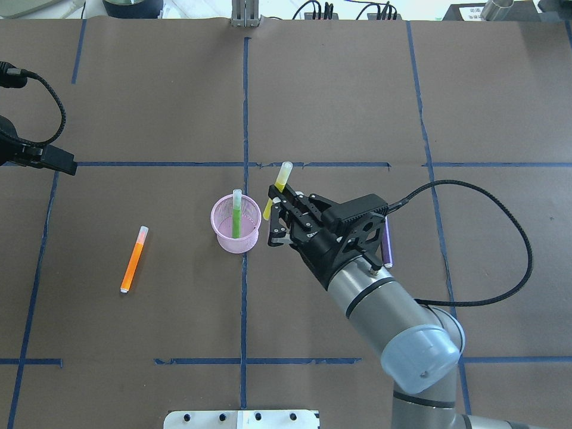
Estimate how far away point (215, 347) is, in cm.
76.3
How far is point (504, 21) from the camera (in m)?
1.05
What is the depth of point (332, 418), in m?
0.72
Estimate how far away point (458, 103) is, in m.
0.96
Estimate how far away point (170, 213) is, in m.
0.86
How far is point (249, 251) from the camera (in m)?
0.83
